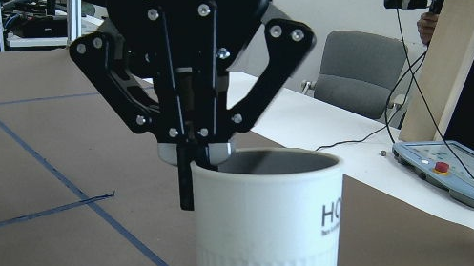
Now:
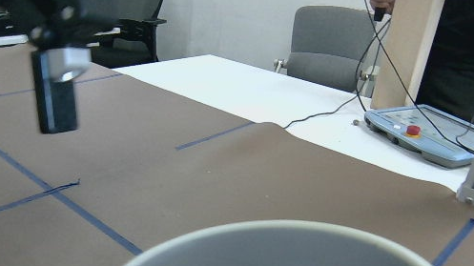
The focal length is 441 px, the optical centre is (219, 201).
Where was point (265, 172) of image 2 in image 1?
hidden
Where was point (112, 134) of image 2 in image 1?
[146, 148]
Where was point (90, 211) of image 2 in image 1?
[124, 224]
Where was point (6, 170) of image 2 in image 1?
[44, 175]
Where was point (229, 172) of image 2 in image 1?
hidden
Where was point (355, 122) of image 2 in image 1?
[382, 153]
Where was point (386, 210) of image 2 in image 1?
[415, 250]
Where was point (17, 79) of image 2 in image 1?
[56, 84]
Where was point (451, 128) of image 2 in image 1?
out of view
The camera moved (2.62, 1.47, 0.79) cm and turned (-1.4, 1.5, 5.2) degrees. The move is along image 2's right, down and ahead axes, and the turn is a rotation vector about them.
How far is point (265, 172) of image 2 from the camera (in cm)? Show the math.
Match in image 1: hidden, so can't triangulate
Estimated depth ≈ 63.6 cm
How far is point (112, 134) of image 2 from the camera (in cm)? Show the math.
Match in image 1: (146, 148)
Lens distortion: small
With the camera's turn undone = (146, 148) rotated by (1.4, -1.5, -5.2) degrees = (129, 144)
Shift in x = 129 − 112 = 17 px
Pixels from centre = 129 − 219 = -90 px
Depth = (focal length × move right − pixels from centre × move ahead) / shift = (441 × 2.62 − (-90) × 0.79) / 17 = (1155.42 − (-71.1)) / 17 = 1226.52 / 17 = 72.1 cm
